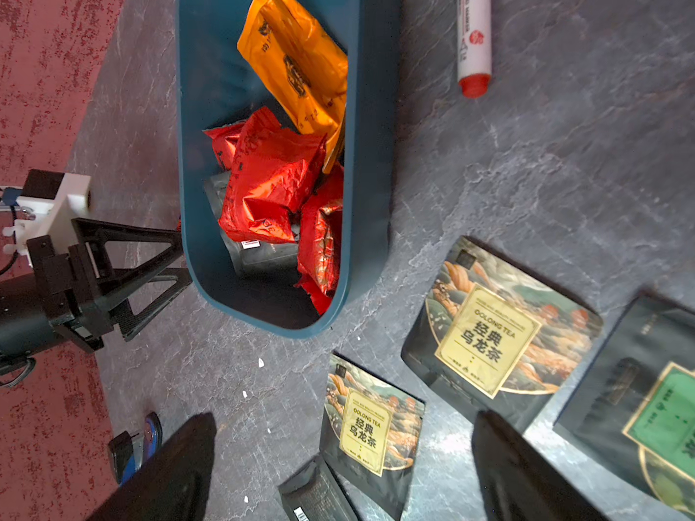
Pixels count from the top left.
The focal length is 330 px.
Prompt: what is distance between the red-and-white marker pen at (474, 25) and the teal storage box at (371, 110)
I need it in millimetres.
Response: about 65mm

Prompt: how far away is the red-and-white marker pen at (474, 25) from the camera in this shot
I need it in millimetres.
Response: about 163mm

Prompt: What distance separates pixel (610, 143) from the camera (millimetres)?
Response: about 152mm

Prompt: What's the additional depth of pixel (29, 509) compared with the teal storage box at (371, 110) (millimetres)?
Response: about 394mm

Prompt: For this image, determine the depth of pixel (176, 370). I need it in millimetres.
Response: about 437mm

